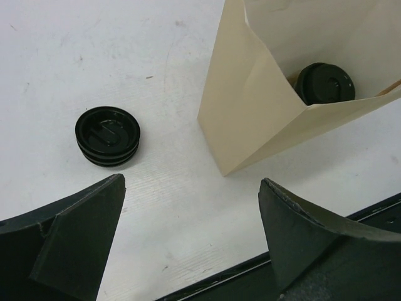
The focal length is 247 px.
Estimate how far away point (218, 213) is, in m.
0.397
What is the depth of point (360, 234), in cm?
6.7
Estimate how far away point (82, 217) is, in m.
0.098
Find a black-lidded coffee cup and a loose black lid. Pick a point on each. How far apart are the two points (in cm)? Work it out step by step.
Black-lidded coffee cup: pixel (324, 83), depth: about 33.0 cm
Loose black lid: pixel (108, 135), depth: about 37.3 cm
Offset across the image: about 31.5 cm
Depth offset = 37.3 - 33.0 = 4.3 cm
Straight-line distance = sqrt(offset across the image^2 + depth offset^2) = sqrt(31.5^2 + 4.3^2) = 31.8 cm
